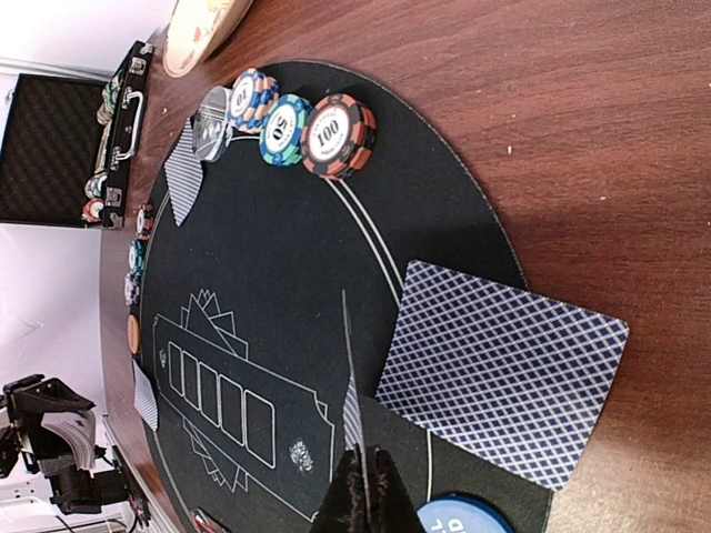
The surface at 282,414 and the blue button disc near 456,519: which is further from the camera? the surface at 282,414
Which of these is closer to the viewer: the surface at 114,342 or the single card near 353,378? the single card near 353,378
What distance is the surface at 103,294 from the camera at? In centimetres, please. 57.8 cm
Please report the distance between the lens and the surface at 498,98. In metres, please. 0.126 m
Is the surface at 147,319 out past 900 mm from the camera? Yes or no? no
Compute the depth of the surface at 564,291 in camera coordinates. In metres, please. 0.110 m
